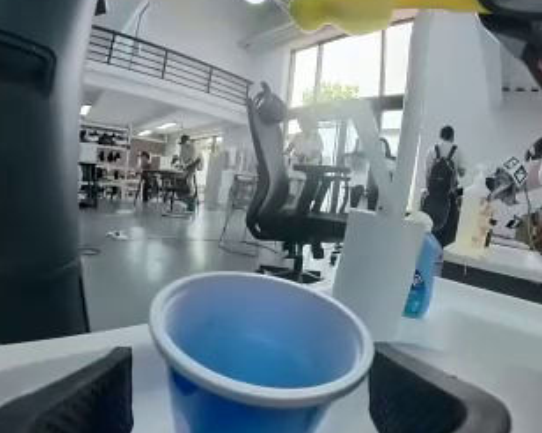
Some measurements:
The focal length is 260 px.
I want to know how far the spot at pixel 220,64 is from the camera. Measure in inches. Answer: 224.1 in.
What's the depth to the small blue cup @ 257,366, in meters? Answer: 0.095 m.
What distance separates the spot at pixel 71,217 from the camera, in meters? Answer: 0.300 m.
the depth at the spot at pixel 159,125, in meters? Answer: 5.694 m.
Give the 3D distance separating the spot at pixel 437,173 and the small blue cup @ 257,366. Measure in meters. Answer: 3.158 m.
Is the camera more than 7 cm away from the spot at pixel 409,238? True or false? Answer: True.
